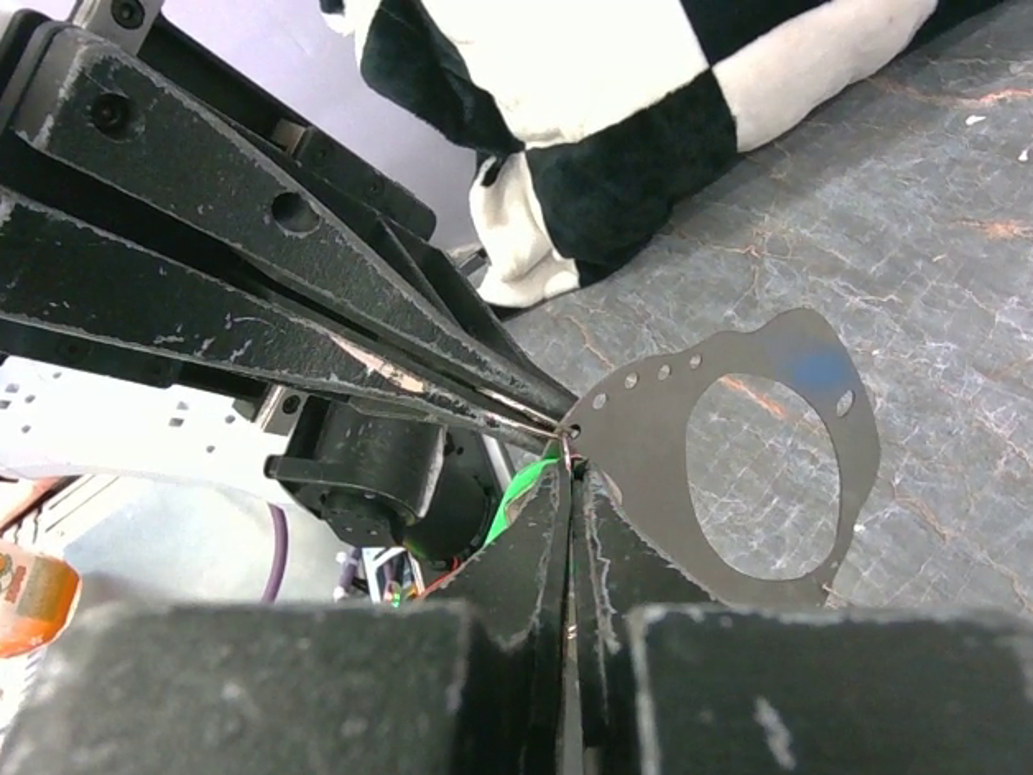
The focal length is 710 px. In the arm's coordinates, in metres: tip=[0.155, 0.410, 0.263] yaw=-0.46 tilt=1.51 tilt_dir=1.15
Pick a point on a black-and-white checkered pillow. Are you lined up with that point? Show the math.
Black-and-white checkered pillow: pixel (606, 97)
Where the gripper would land if it went straight down: (808, 707)
Error right in the picture ≈ -0.036 m
Error up in the picture ≈ 0.319 m
Picture right, in the arm's axes = (cos(yaw), sin(yaw)) = (cos(-0.46), sin(-0.46)) = (0.896, -0.444)
Picture up, in the arm's axes = (-sin(yaw), cos(yaw)) = (0.444, 0.896)
Move = error right * picture right + error up * picture up = -0.036 * (0.896, -0.444) + 0.319 * (0.444, 0.896) = (0.109, 0.302) m
New position = tip + move = (0.155, 0.410) + (0.109, 0.302) = (0.264, 0.712) m
Distance to move = sqrt(0.109^2 + 0.302^2) = 0.321 m
Lined up (within 0.02 m)? 0.321 >= 0.02, so no
